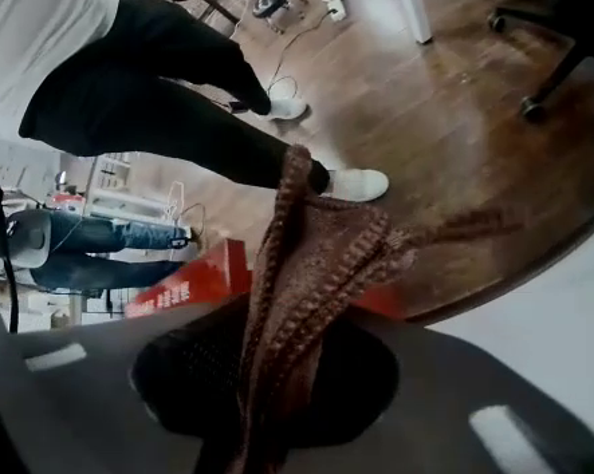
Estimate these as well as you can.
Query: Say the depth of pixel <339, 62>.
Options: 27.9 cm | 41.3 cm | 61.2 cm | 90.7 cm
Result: 61.2 cm
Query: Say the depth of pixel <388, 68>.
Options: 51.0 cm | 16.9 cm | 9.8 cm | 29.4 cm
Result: 51.0 cm
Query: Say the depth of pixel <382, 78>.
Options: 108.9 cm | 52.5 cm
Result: 52.5 cm
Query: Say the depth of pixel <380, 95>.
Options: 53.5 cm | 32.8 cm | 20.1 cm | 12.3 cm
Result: 53.5 cm
